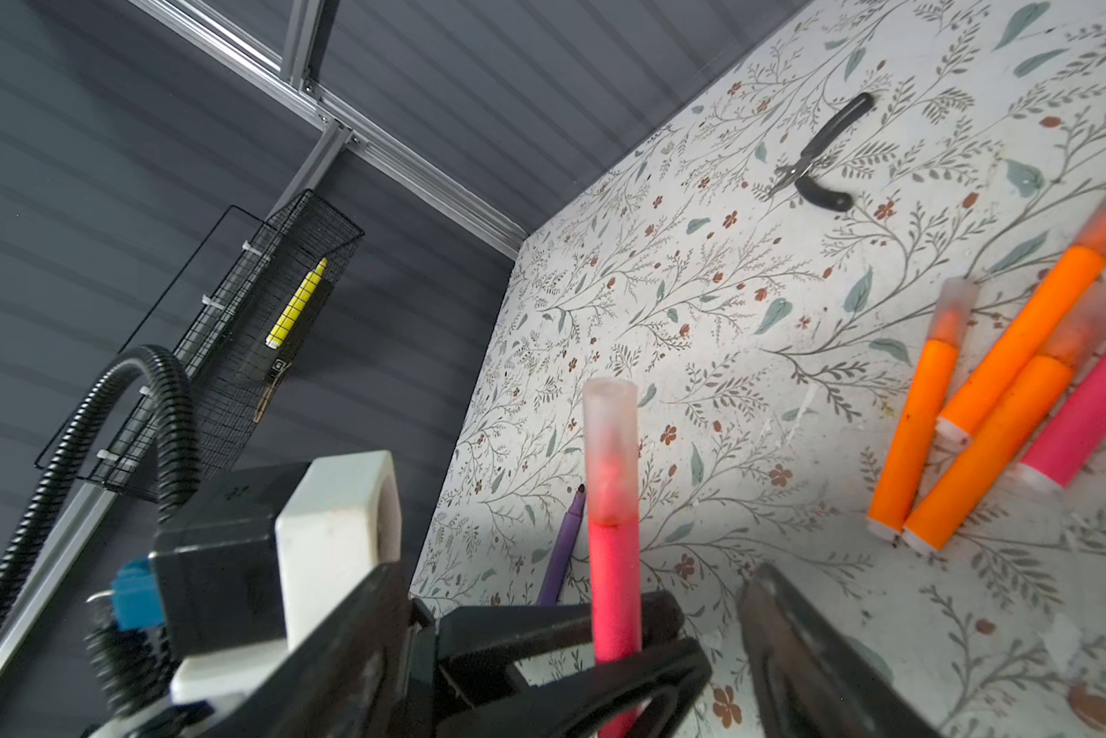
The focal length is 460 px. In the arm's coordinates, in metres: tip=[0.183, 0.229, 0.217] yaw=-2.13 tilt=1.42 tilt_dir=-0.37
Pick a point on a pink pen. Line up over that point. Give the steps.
Pink pen: at (610, 394)
Where the gripper would land: (976, 731)
Gap right in the picture ≈ 0.010 m, ignoring height (the point only appears left of the landing spot because of the viewpoint)
Gap up in the picture ≈ 0.045 m
Picture right, in the arm's axes = (cos(yaw), sin(yaw)) = (cos(-2.13), sin(-2.13)) = (-0.531, -0.848)
Picture up, in the arm's axes = (-sin(yaw), cos(yaw)) = (0.848, -0.531)
Move = gap right * picture right + gap up * picture up = 0.010 * (-0.531, -0.848) + 0.045 * (0.848, -0.531) = (0.033, -0.032) m
Target = tip + move = (0.183, 0.229) + (0.033, -0.032) = (0.216, 0.197) m
Length of the move = sqrt(0.033^2 + (-0.032)^2) = 0.046 m
Already lined up (within 0.02 m)? 0.046 >= 0.02, so no
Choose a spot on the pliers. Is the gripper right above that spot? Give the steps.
Pliers: at (830, 199)
Where the gripper would land: (976, 731)
Gap right in the picture ≈ 0.080 m, ignoring height (the point only appears left of the landing spot because of the viewpoint)
Gap up in the picture ≈ 0.276 m
Picture right, in the arm's axes = (cos(yaw), sin(yaw)) = (cos(-2.13), sin(-2.13)) = (-0.531, -0.848)
Picture up, in the arm's axes = (-sin(yaw), cos(yaw)) = (0.848, -0.531)
Move = gap right * picture right + gap up * picture up = 0.080 * (-0.531, -0.848) + 0.276 * (0.848, -0.531) = (0.192, -0.214) m
Target = tip + move = (0.183, 0.229) + (0.192, -0.214) = (0.375, 0.015) m
Length of the move = sqrt(0.192^2 + (-0.214)^2) = 0.288 m
Lined up (within 0.02 m)? 0.288 >= 0.02, so no
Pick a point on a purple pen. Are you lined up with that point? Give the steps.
Purple pen: at (555, 572)
Where the gripper would land: (976, 731)
Gap right in the picture ≈ -0.253 m
Gap up in the picture ≈ 0.138 m
Picture right, in the arm's axes = (cos(yaw), sin(yaw)) = (cos(-2.13), sin(-2.13)) = (-0.531, -0.848)
Picture up, in the arm's axes = (-sin(yaw), cos(yaw)) = (0.848, -0.531)
Move = gap right * picture right + gap up * picture up = -0.253 * (-0.531, -0.848) + 0.138 * (0.848, -0.531) = (0.251, 0.141) m
Target = tip + move = (0.183, 0.229) + (0.251, 0.141) = (0.434, 0.370) m
Length of the move = sqrt(0.251^2 + 0.141^2) = 0.288 m
Lined up (within 0.02 m)? 0.288 >= 0.02, so no
